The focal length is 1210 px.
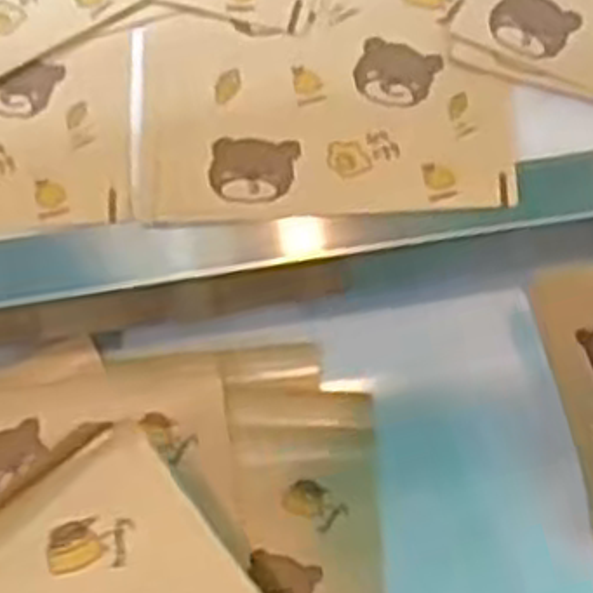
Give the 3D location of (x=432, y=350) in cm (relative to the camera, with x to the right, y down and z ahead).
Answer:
(6.7, 2.7, 59.4)

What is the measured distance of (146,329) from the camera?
606mm

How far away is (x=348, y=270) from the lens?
59.6 centimetres

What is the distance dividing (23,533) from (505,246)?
0.273m

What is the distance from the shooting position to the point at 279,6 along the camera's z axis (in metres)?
0.528

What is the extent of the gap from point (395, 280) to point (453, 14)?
13.8cm

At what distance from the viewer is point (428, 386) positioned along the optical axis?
59.3 cm

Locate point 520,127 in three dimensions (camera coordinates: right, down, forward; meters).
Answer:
(0.094, -0.071, 0.502)

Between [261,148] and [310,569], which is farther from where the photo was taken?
[310,569]

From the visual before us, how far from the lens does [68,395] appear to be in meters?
0.600

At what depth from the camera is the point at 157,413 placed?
596 millimetres

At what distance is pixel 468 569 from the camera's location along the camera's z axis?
1.897 feet

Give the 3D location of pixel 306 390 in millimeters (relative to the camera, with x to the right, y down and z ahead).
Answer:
(5, 46, 597)

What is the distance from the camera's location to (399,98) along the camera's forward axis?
0.513m

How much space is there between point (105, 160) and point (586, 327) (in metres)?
0.212

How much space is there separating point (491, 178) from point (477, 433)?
0.154m

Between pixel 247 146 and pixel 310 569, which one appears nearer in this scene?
pixel 247 146

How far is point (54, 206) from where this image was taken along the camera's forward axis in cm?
50.9

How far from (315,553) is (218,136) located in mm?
204

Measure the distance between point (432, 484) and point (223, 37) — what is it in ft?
0.768
